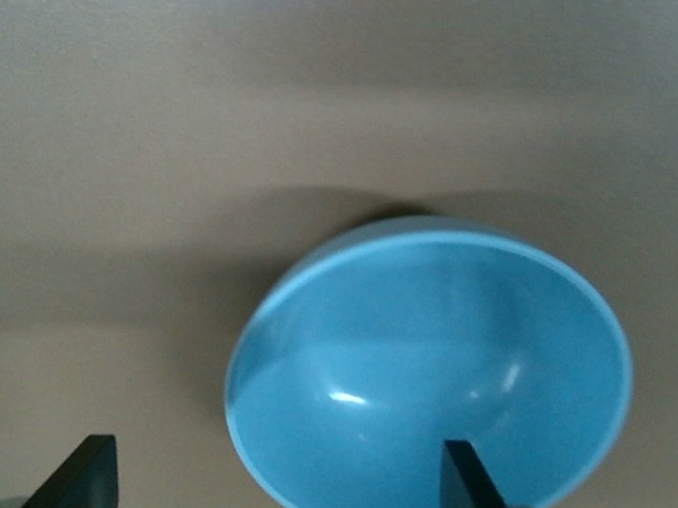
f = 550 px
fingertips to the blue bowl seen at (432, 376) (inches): 3.9
